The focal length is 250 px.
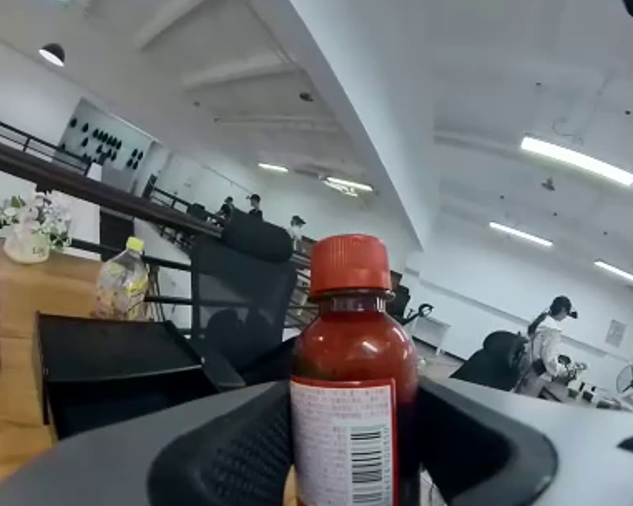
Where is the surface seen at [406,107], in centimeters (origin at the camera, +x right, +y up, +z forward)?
(91.4, 155.6, 231.1)

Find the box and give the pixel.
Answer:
(112,364)

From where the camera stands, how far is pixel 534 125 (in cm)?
215.2

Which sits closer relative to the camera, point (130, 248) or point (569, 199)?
point (130, 248)

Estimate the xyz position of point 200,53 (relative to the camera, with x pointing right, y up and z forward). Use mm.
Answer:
(-2101, 3427, 3539)

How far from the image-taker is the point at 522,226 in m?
4.135

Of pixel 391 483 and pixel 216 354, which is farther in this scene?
pixel 216 354

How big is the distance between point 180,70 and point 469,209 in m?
6.666

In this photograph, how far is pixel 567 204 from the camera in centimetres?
288.7

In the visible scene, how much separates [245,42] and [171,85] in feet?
9.475

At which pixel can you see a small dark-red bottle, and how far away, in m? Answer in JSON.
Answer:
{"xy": [354, 398], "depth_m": 0.068}

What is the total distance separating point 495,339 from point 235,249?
1.327m

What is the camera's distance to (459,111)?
2668mm

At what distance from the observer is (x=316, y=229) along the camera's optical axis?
614.4 cm

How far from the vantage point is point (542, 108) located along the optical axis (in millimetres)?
1889

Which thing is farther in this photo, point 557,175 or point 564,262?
point 564,262

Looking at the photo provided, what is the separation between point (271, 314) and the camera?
111.5cm

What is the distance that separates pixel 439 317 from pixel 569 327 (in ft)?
9.489

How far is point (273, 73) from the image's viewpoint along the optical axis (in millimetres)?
3448
